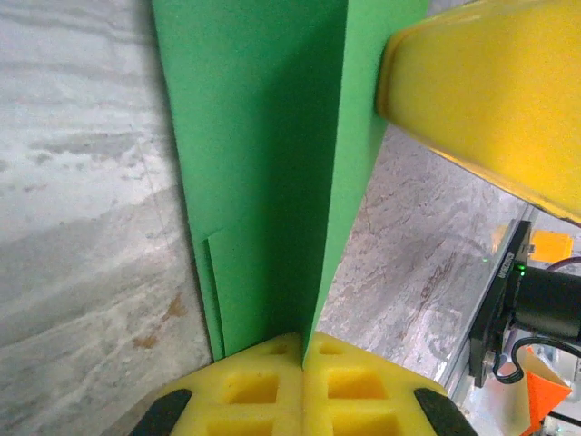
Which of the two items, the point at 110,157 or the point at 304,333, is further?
the point at 304,333

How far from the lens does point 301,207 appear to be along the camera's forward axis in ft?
0.25

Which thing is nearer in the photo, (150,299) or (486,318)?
(150,299)

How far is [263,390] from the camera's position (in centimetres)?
7.2

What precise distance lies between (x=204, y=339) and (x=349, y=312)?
0.199 feet

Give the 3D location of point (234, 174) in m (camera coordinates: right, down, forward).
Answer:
(-0.012, -0.009, 0.070)

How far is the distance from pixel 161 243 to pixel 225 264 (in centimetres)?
1.5

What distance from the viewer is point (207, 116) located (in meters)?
0.06

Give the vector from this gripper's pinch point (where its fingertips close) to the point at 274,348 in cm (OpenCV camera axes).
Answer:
(-0.6, -0.6, -1.3)

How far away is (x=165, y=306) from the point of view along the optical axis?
67 millimetres

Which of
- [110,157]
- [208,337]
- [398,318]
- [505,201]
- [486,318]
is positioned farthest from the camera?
[505,201]

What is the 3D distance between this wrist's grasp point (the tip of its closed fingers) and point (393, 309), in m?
0.07

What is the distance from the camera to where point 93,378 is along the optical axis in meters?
0.06

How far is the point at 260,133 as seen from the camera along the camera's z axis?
70 mm

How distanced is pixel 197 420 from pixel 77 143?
46mm

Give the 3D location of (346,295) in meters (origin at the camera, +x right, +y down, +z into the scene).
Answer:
(0.017, 0.026, 0.119)

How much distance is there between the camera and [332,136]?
6.5cm

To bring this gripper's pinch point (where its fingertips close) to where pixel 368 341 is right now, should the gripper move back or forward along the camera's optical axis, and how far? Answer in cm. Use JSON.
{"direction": "forward", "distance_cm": 4.4}

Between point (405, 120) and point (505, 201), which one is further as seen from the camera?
point (505, 201)

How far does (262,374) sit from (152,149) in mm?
47

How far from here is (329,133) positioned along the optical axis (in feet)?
0.21

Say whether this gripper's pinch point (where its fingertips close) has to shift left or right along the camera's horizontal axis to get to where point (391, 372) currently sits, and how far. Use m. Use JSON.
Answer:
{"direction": "right", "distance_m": 0.017}

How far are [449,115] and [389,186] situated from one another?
0.07 m

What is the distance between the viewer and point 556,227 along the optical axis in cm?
50.7

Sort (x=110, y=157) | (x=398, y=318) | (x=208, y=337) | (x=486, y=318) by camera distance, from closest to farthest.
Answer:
(x=110, y=157)
(x=208, y=337)
(x=398, y=318)
(x=486, y=318)

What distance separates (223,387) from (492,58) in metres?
0.07

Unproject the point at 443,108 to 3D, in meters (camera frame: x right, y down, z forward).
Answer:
(0.025, -0.019, 0.061)
